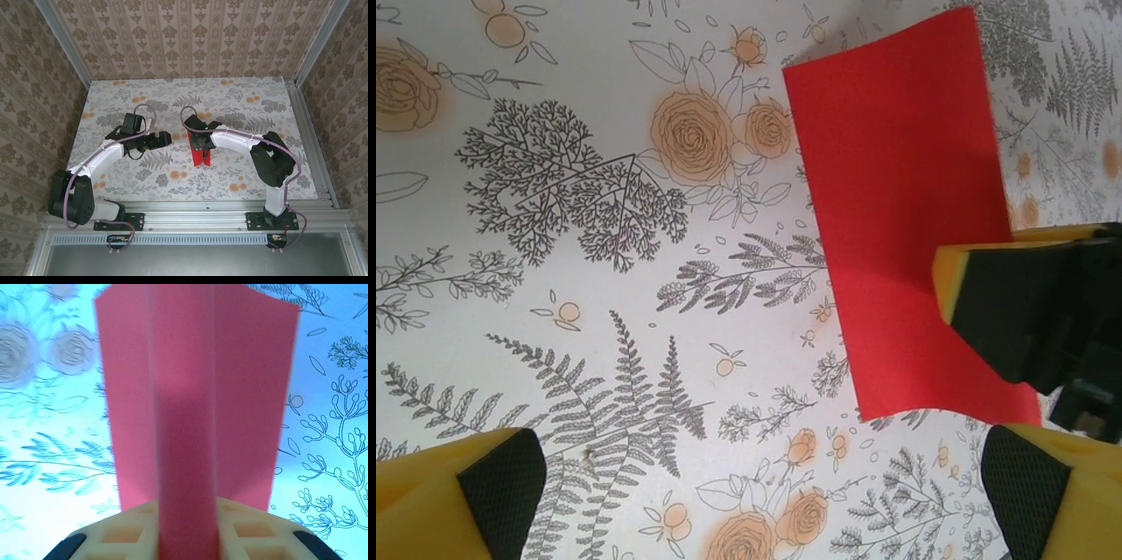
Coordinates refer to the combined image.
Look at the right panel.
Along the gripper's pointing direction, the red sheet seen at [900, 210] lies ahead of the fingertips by 15.8 cm.
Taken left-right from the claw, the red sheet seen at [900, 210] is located 7.4 cm to the right.
